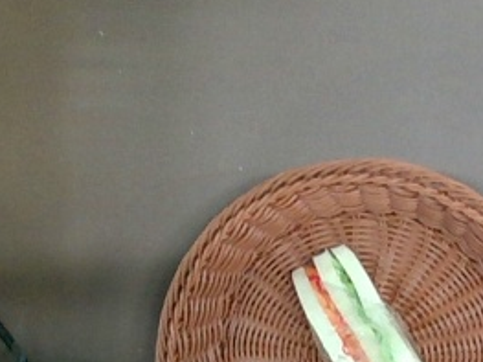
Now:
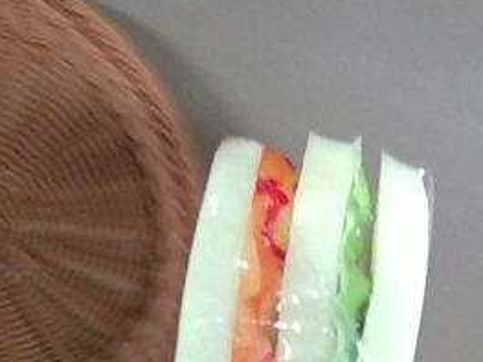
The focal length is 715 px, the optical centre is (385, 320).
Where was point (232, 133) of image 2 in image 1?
out of view
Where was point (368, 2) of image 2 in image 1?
out of view
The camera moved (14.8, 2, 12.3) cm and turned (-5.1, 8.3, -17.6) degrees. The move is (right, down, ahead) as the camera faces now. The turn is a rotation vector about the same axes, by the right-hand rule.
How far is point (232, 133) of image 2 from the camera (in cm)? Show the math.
Match in image 1: out of view, so can't triangulate
Depth by eye ≈ 41.8 cm
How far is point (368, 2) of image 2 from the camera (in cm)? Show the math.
Match in image 1: out of view, so can't triangulate
Depth by eye ≈ 40.1 cm
